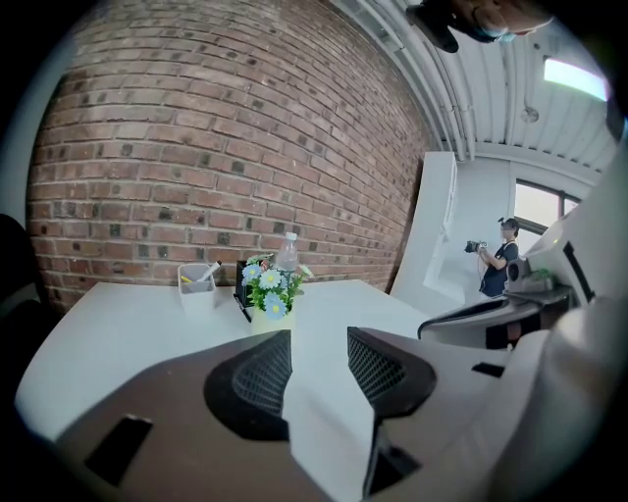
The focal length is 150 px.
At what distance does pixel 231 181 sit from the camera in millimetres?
404

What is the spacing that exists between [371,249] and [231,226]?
0.833 m

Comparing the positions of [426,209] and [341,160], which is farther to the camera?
[426,209]

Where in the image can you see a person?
[500, 260]

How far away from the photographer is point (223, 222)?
1.402 feet

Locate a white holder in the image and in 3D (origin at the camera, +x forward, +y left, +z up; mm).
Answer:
(197, 285), at (341, 324, -93)

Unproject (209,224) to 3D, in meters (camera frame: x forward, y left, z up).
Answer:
(0.403, 0.332, 0.089)

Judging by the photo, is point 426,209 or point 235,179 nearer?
point 235,179

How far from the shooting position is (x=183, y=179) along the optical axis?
321 millimetres

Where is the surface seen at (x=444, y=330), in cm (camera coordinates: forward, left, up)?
(9.0, -10.7, -6.5)

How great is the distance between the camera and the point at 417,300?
41.88 inches

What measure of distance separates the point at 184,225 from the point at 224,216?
126mm

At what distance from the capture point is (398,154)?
34.13 inches

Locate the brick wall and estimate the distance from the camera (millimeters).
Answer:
(216, 147), 343 millimeters

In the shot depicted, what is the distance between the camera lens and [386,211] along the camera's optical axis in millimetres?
939

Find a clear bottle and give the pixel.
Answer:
(289, 252)

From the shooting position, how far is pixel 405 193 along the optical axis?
1.052 meters

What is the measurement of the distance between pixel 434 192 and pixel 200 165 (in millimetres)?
1474

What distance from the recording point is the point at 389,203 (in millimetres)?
939

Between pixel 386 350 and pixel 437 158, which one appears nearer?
pixel 386 350

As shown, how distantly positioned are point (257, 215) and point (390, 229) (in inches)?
37.08
